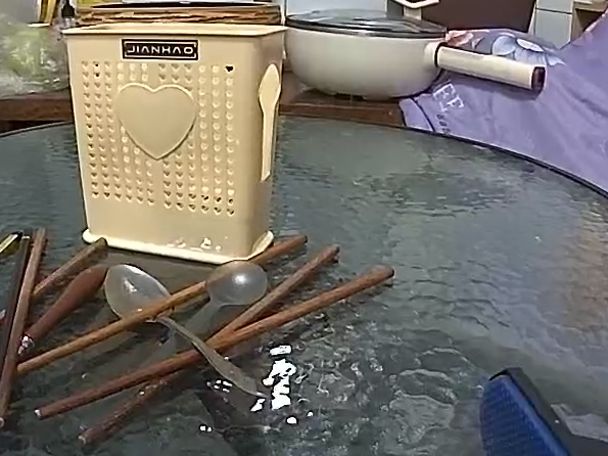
The physical width of the cream perforated utensil holder comes out to 5.3 inches.
In this image, the depth of the metal spoon seen at (130,286) is roughly 14.2 inches.
The depth at the cream perforated utensil holder is 15.6 inches.
Measured in 3D, the distance from the cream perforated utensil holder seen at (175,105) to the metal spoon seen at (130,286) is 4.6 inches.
